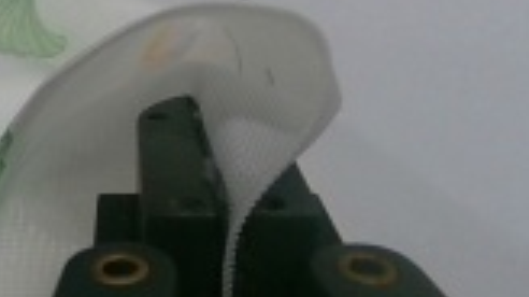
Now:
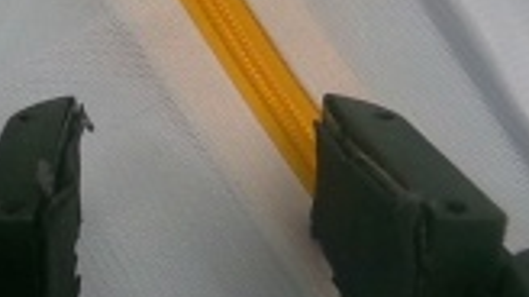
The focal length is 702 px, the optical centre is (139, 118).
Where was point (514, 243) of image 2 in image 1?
on the gripper
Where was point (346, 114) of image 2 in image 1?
on the gripper
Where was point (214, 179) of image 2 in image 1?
out of view
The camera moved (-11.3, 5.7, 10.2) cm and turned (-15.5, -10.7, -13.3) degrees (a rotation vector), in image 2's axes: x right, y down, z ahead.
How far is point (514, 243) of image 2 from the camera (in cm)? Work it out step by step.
Same point in image 1: it moves with the camera, so can't triangulate
Estimated depth ≈ 10.4 cm
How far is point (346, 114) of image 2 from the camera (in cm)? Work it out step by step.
Same point in image 1: it moves with the camera, so can't triangulate
Estimated depth ≈ 8.6 cm
